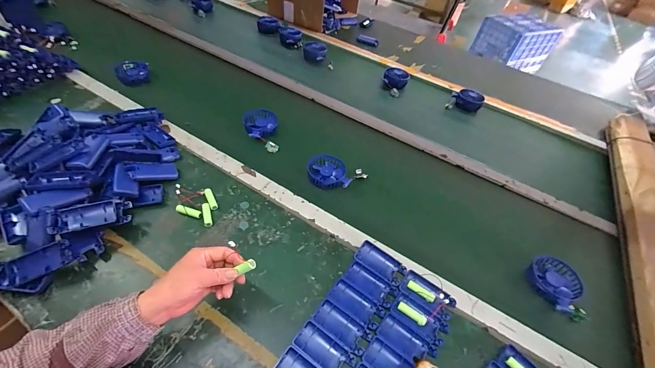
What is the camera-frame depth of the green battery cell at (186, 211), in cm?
59.9
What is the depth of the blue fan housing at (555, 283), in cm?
58.3
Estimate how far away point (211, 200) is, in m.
0.618
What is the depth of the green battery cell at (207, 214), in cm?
60.1
